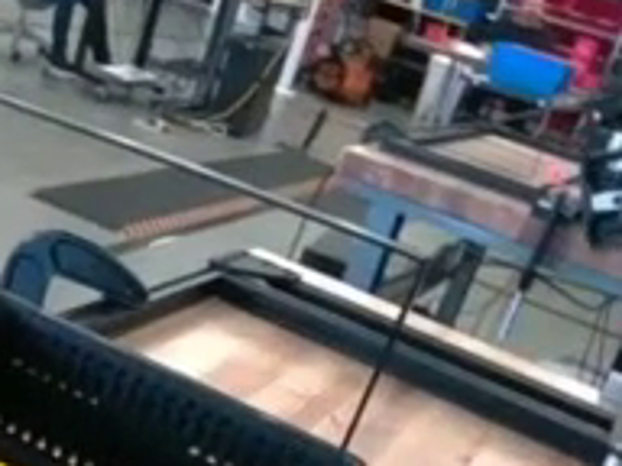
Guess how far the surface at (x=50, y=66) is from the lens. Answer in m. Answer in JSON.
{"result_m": 5.369}
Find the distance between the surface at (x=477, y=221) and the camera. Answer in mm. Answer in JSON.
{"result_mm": 1817}
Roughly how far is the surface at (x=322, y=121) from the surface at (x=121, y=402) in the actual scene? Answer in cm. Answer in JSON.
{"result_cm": 459.4}
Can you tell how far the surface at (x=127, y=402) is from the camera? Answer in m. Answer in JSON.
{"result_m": 0.374}
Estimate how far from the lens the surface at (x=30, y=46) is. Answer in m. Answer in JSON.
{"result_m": 5.433}
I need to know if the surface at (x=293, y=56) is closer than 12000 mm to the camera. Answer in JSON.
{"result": true}
